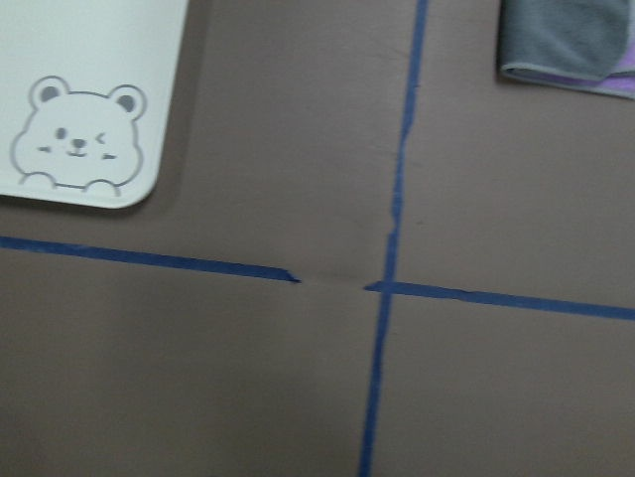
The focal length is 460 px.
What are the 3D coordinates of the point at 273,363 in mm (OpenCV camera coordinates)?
(-38, 105, 381)

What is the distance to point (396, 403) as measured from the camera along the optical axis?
0.381 m

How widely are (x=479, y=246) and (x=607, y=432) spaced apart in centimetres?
18.8

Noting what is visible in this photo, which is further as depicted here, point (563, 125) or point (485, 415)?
point (563, 125)

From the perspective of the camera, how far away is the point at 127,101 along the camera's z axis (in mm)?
396

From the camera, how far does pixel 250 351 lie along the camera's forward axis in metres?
0.382

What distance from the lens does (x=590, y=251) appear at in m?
0.398

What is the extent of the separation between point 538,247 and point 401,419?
0.188 meters

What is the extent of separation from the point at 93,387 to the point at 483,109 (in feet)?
1.336

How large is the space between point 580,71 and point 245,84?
0.970 ft

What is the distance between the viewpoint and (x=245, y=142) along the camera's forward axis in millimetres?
398

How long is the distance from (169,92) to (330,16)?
159 millimetres

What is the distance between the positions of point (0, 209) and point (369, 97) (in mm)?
330

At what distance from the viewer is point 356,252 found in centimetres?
39.2

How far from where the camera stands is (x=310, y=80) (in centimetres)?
40.5

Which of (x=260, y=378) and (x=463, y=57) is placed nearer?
(x=260, y=378)

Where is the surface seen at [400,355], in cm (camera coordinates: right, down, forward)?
(6.8, 9.9, 38.5)

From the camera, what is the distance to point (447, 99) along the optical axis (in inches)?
16.01

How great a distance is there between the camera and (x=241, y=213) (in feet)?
1.287

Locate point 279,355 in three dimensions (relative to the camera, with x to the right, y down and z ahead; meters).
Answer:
(-0.033, 0.098, 0.382)

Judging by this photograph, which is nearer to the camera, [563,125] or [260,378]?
[260,378]
